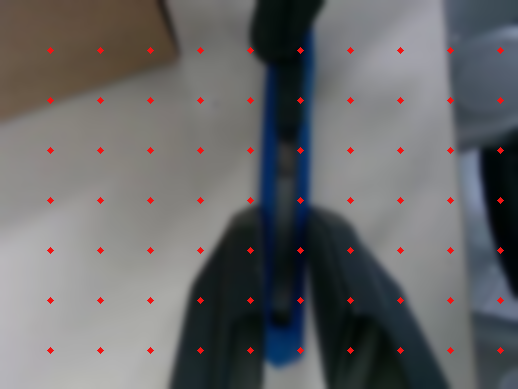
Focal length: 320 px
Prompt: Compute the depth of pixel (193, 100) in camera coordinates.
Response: Roughly 0.119 m from the viewpoint.

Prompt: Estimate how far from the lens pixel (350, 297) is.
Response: I'd say 0.060 m.

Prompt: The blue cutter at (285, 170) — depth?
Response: The camera is 0.097 m from the blue cutter at (285, 170).

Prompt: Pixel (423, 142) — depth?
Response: I'd say 0.118 m.

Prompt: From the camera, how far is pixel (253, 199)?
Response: Around 0.112 m.

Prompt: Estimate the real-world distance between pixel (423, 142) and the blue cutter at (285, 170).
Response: They're about 0.059 m apart.

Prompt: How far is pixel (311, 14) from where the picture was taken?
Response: About 0.085 m from the camera.

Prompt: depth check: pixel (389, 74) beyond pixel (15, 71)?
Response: Yes.

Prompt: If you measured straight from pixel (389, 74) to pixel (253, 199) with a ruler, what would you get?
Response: Close to 0.072 m.

